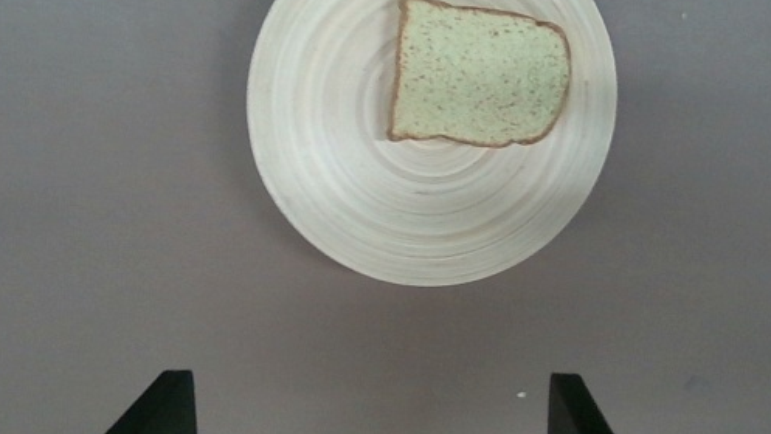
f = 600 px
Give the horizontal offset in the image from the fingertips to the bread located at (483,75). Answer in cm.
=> 6.9 centimetres right.
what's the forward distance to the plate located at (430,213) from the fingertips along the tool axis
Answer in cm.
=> 36.5 centimetres.
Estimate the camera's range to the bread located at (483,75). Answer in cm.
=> 48.8 centimetres.
